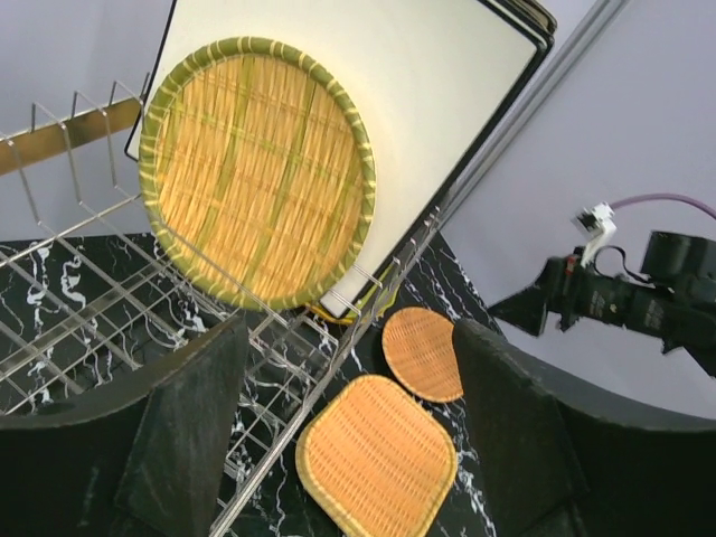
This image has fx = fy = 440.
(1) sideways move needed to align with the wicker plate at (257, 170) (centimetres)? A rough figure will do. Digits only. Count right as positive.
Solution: -7
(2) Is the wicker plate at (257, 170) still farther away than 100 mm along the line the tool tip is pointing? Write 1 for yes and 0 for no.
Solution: 1
